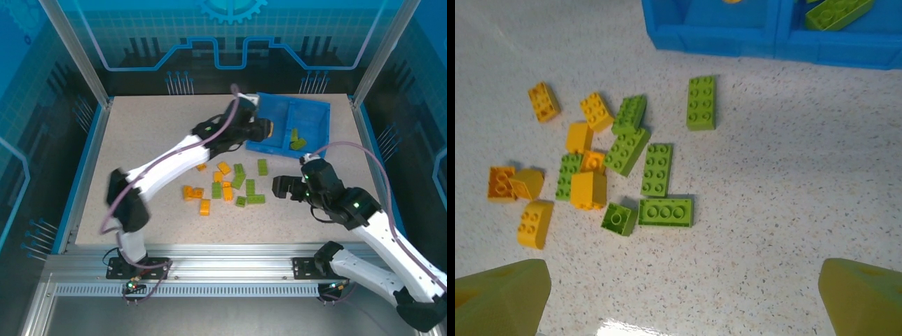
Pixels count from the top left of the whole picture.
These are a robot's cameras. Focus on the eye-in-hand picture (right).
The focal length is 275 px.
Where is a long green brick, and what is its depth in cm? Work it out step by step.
Location: (701, 103)
Edges: (701, 76), (701, 129)
Apparent size = 129 - 76 = 53 px
Real size ~ 6.7 cm
Distance = focal length * real size / apparent size = 275 * 6.7 / 53 = 34.8 cm
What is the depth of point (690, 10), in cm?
38.6
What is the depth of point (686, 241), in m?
0.31
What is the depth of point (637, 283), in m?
0.32
